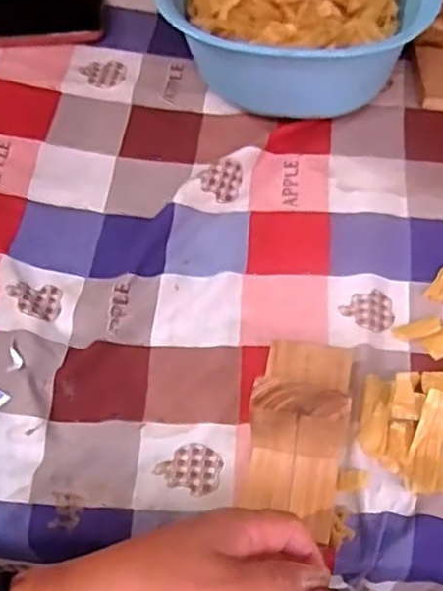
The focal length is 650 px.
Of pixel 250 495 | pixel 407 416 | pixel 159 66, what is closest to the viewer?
pixel 250 495

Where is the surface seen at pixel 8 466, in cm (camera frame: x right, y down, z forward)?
(-16.4, 13.4, 50.6)

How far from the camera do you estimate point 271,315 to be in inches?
22.59

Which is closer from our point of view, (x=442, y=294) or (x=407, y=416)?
(x=407, y=416)

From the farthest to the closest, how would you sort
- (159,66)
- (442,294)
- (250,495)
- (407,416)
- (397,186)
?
(159,66) → (397,186) → (442,294) → (407,416) → (250,495)

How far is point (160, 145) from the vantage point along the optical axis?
69.1 centimetres

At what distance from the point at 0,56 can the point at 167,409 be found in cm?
45.9

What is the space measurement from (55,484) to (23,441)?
4.7 cm

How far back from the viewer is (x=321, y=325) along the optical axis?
564 mm

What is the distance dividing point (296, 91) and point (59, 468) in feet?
1.40

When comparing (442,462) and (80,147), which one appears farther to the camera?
(80,147)

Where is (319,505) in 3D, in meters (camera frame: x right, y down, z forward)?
(0.071, 0.151, 0.448)

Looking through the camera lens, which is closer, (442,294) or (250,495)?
(250,495)

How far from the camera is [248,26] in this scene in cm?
66.8

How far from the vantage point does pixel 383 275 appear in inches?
22.96

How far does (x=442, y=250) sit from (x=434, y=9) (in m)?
0.21

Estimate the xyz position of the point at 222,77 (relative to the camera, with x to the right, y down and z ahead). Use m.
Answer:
(0.004, -0.210, 0.686)

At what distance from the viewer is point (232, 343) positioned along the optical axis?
0.56 m

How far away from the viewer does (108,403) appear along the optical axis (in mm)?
532

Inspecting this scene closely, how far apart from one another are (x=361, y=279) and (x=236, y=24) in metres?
0.28

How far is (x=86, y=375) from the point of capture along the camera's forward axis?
1.798 ft

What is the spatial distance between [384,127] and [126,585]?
1.761 ft

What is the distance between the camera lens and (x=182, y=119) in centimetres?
71.1
